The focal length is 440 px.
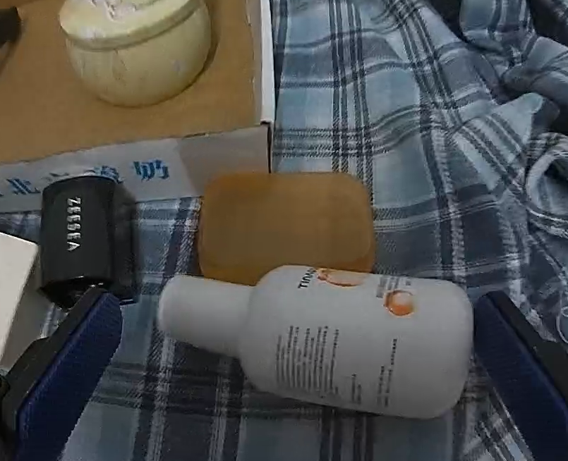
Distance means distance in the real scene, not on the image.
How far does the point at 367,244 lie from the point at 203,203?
59 mm

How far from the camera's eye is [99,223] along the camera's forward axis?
0.13m

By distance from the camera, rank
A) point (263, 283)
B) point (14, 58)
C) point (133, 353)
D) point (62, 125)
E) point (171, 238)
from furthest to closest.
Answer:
point (14, 58)
point (62, 125)
point (171, 238)
point (133, 353)
point (263, 283)

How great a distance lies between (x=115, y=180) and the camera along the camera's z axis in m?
0.15

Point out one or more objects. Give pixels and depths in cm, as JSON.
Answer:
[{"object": "white lotion bottle", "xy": [330, 334], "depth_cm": 10.1}, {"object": "brown soap-like block", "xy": [288, 221], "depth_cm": 14.5}, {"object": "black cylinder", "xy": [87, 242], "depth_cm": 13.0}]

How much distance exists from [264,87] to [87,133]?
0.10m

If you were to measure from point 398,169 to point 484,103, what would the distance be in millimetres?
66

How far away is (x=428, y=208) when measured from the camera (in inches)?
6.24

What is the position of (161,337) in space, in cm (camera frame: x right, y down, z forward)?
(-4.2, 3.8, 14.5)

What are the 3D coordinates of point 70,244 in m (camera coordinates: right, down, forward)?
(-0.069, 0.006, 0.129)

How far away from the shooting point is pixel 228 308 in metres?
0.12

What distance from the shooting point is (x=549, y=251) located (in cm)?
15.2

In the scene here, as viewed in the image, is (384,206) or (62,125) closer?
(384,206)

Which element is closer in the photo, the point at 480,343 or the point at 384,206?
the point at 480,343

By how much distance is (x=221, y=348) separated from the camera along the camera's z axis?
0.12 meters

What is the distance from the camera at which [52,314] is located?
0.485 feet

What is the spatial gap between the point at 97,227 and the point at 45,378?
0.07 m

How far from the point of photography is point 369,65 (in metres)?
0.19
